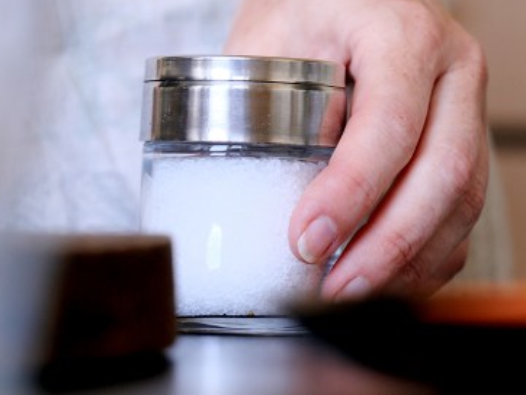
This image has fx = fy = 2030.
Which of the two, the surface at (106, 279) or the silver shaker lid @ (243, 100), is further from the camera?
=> the silver shaker lid @ (243, 100)
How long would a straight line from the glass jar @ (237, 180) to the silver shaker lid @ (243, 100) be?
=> 1.0 in
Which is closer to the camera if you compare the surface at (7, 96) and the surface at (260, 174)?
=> the surface at (7, 96)
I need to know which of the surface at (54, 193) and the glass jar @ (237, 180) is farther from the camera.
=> the surface at (54, 193)
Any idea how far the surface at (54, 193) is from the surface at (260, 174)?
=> 11.3 in
